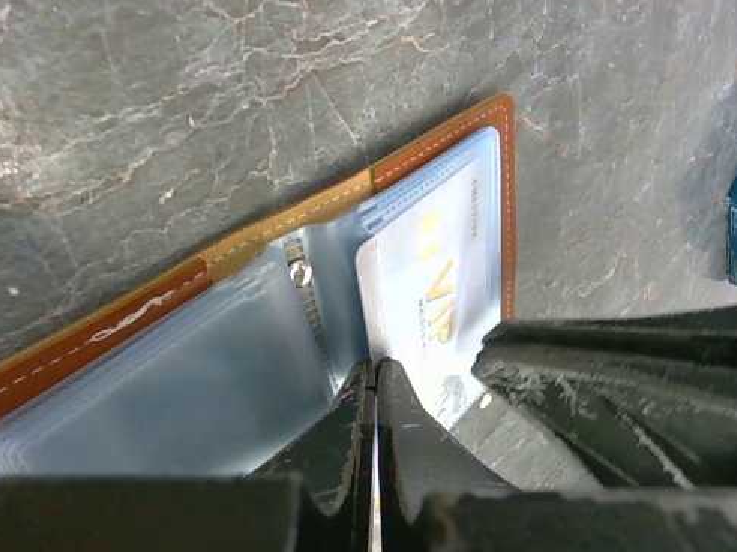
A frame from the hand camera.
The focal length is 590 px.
is the spot at x=120, y=197 further away than 4.5 cm from cam
yes
Report the depth value at the spot at x=123, y=30. (in centimetres)
9.5 cm
Where along the depth axis is the spot at x=394, y=8, counting from the camera? (in centimetres)
13.4 cm
please estimate depth for the spot at x=422, y=104
(in centimetres)
14.9 cm
The spot at x=72, y=407 is how far from the camera? (in centimetres)
10.1 cm
How much distance separates the camera from the spot at x=45, y=297? (in centimetres)
9.7 cm
Please tell me the depth of the spot at x=521, y=134 as seen from the camera. (in centimetres)
18.6 cm
